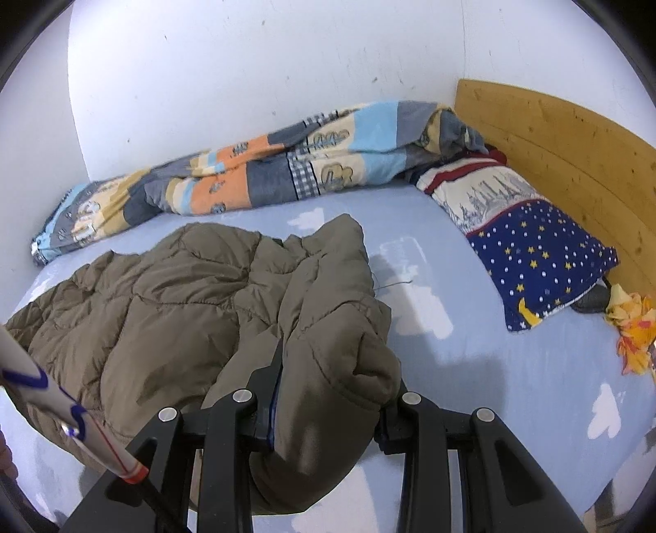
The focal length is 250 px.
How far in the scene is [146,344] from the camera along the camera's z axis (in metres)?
0.16

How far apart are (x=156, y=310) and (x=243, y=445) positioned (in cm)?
16.2

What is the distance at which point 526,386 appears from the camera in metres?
0.23

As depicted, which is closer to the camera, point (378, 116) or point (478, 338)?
point (478, 338)

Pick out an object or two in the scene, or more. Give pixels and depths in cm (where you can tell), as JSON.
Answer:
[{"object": "pillow", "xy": [529, 246], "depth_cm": 34.6}, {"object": "jacket", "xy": [197, 295]}, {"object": "wooden headboard", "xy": [574, 148]}, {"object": "white sleeve", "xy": [49, 394]}]

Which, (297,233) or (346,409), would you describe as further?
(297,233)

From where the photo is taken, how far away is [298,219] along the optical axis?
0.56 meters

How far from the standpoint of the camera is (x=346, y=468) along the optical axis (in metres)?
0.07

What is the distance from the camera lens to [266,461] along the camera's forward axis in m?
0.07

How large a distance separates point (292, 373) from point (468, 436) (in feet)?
0.20

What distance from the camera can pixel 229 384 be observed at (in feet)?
0.45

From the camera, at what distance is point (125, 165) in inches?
33.45

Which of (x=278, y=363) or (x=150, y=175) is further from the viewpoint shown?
(x=150, y=175)

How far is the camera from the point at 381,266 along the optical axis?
41.4 cm

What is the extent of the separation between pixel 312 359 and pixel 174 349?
130 millimetres

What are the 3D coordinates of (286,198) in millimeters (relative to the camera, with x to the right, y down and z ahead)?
(-93, -212, 599)

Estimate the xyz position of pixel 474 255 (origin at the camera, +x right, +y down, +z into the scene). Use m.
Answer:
(0.301, -0.057, 0.437)

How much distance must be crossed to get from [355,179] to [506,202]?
378 mm
